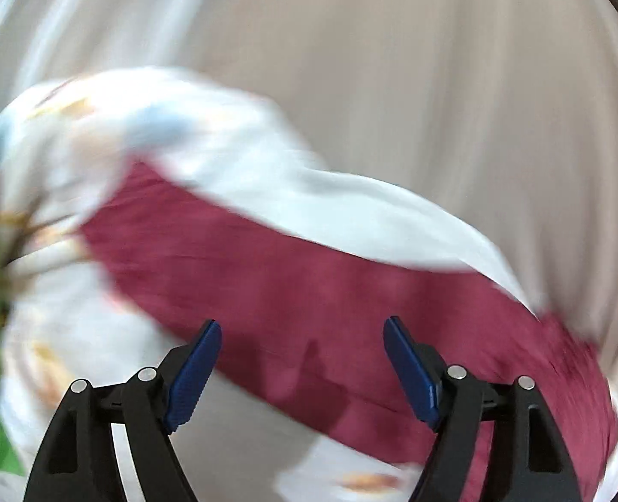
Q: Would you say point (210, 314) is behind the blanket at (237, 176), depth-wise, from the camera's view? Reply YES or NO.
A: NO
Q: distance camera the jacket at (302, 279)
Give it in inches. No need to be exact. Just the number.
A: 10
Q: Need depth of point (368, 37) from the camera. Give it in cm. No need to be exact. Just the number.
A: 26
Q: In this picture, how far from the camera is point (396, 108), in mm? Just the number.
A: 316
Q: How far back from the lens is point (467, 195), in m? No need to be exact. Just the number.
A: 0.33
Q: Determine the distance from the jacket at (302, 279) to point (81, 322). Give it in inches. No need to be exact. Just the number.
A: 8
